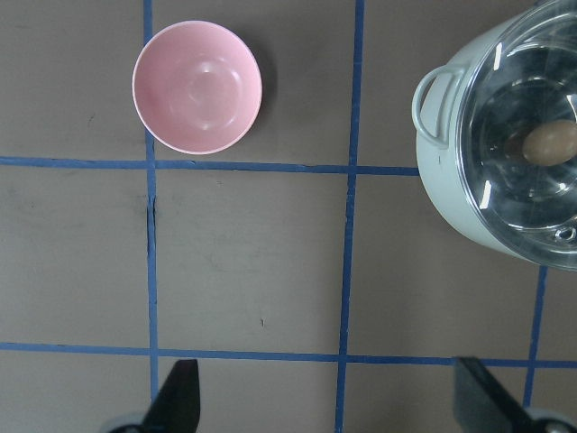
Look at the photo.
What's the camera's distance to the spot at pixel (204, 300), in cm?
52.0
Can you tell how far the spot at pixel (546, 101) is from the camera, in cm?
43.9
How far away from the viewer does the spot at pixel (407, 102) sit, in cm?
48.2
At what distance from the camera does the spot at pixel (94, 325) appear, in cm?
52.7
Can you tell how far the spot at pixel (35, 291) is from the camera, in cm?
52.2
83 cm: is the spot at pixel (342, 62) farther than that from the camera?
No.
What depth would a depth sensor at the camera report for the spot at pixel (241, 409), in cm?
53.9
